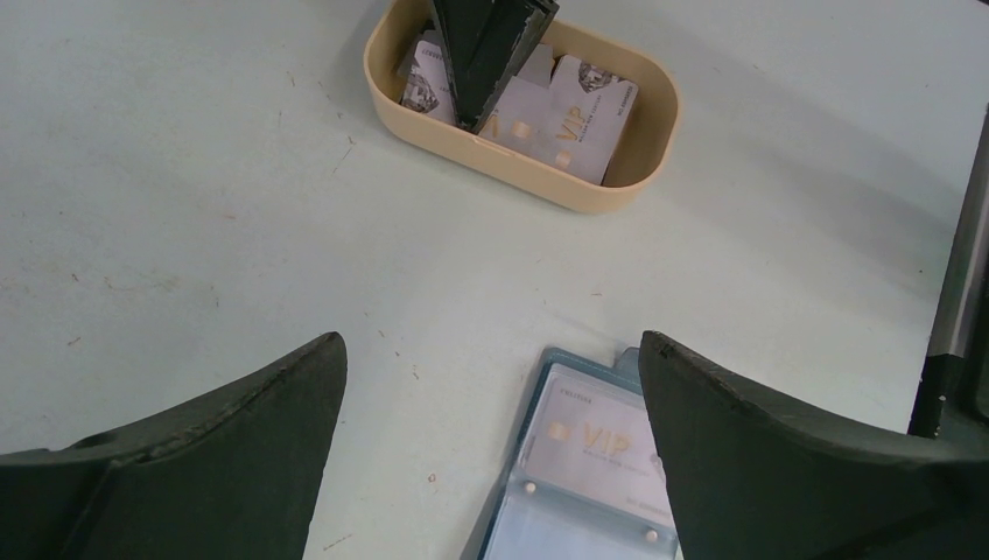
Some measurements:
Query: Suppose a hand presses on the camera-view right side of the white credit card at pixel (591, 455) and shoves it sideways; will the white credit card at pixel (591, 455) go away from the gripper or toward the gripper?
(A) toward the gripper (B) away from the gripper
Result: A
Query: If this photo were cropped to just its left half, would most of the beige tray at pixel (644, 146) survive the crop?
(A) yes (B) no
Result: B
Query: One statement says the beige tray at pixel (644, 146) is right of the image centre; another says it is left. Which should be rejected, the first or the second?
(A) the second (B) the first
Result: A
